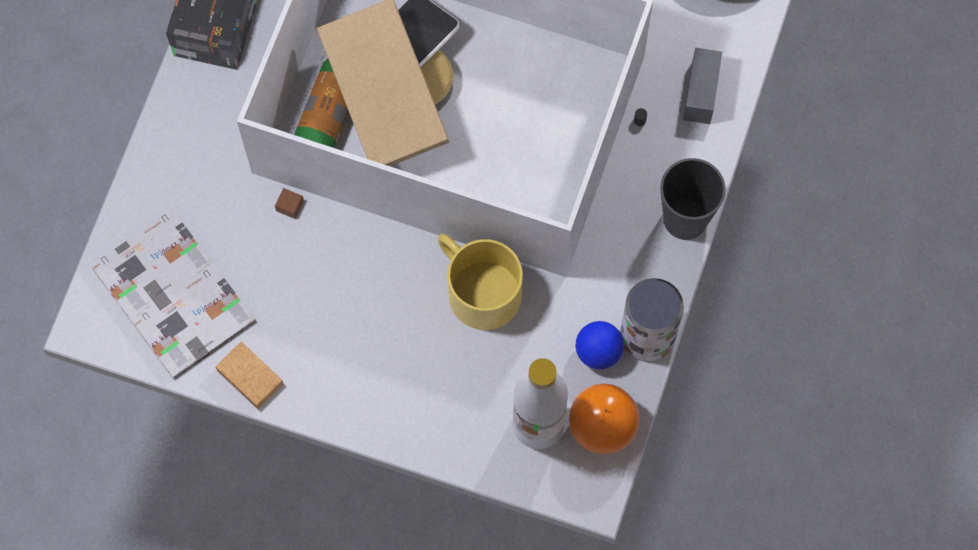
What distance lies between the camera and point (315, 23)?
2.789 meters

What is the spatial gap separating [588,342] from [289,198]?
0.401 metres

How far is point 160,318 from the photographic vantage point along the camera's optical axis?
2672mm

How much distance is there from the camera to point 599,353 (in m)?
2.617

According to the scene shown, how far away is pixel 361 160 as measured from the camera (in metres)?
2.563

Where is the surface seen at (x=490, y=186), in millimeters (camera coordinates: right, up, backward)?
(2, 107, -2731)

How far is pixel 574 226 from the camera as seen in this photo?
257.8cm

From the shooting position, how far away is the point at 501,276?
2695mm

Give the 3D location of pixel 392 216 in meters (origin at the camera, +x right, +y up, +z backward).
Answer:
(-0.115, 0.070, -2.709)

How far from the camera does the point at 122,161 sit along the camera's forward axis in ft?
9.005

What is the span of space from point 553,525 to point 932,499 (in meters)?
0.571

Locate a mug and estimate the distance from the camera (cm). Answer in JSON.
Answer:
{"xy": [483, 282], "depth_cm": 269.3}

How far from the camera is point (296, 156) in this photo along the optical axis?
2.621 metres

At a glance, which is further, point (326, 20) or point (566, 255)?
point (326, 20)

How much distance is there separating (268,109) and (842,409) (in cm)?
117.5

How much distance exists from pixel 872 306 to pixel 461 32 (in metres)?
1.007

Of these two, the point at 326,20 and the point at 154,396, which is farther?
the point at 154,396

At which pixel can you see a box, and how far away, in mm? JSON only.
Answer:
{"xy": [249, 375], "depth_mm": 2642}

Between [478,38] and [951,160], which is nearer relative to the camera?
[478,38]
